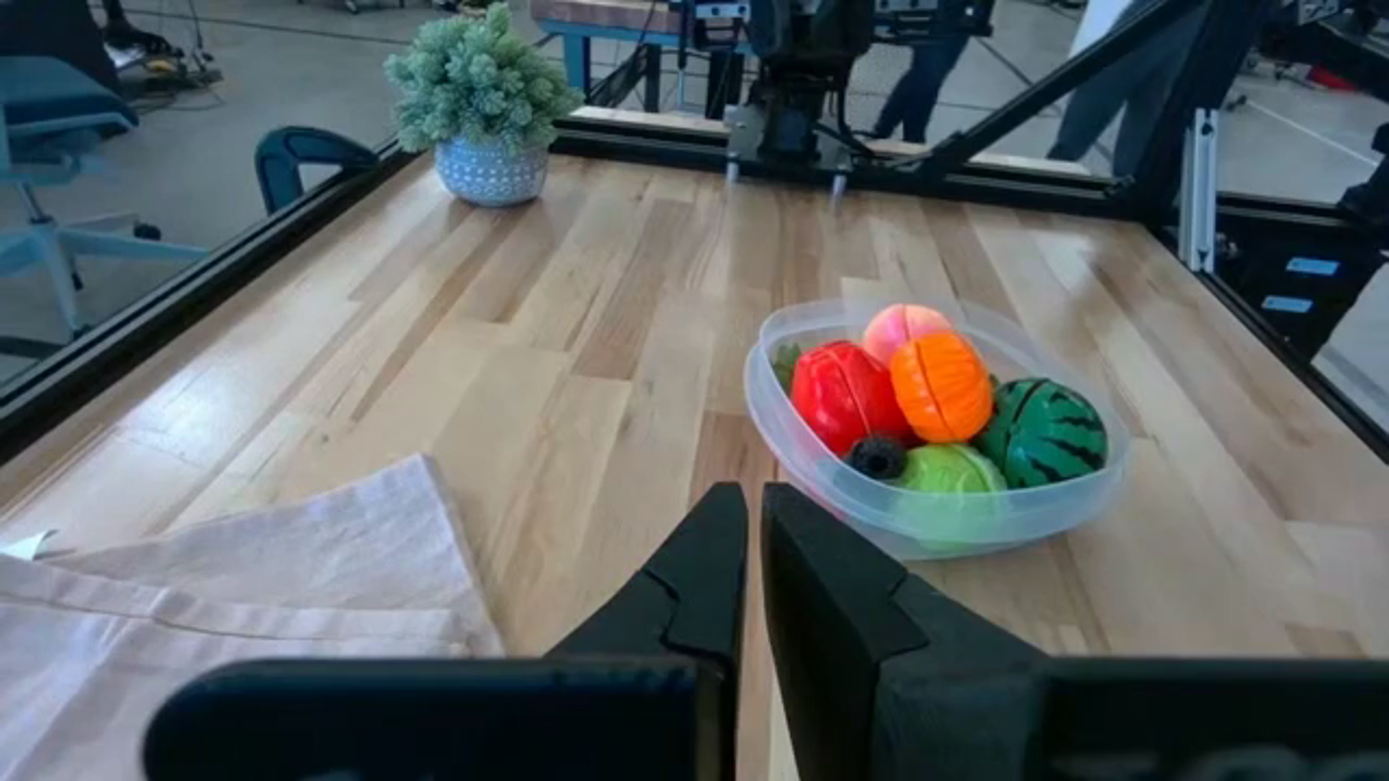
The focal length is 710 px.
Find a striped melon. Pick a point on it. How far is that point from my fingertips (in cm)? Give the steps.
Where the fingertips would meet: pixel (765, 523), depth ≈ 11.0 cm
Striped melon: pixel (1045, 441), depth ≈ 31.0 cm
Ahead = object depth - fingertip depth = 31.0 - 11.0 = 20.0 cm
Right of the fingertips ≈ 14.3 cm
Down from the fingertips ≈ -0.1 cm
Distance = sqrt(ahead^2 + right^2 + down^2) = sqrt(20.0^2 + 14.3^2 + (-0.1)^2) = 24.6 cm
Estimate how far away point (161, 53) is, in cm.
353.5
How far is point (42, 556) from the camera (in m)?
0.28
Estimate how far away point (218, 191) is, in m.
2.51
